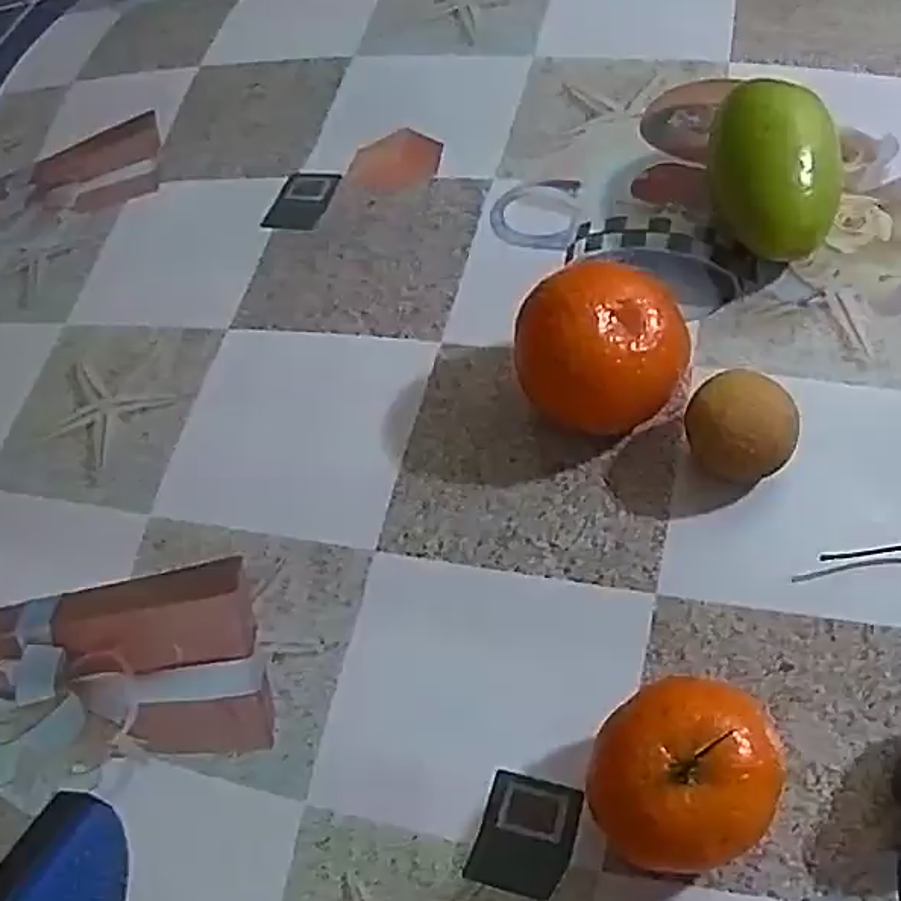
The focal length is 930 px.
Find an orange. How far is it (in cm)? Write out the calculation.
Location: (602, 345)
Edges: (517, 320), (683, 375)
Apparent size = √((683 - 517)² + (375 - 320)²) = 175 px
Physical size ≈ 3.9 cm
Distance from the camera = focal length × physical size / apparent size = 930 × 3.9 / 175 = 20.7 cm
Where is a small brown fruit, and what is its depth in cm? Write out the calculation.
Location: (745, 420)
Edges: (700, 386), (780, 466)
Apparent size = √((780 - 700)² + (466 - 386)²) = 113 px
Physical size ≈ 2.5 cm
Distance from the camera = focal length × physical size / apparent size = 930 × 2.5 / 113 = 20.6 cm
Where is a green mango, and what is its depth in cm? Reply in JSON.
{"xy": [771, 153], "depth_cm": 21.4}
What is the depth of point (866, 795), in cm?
17.7
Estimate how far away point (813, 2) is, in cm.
28.0
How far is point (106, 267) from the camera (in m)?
0.286
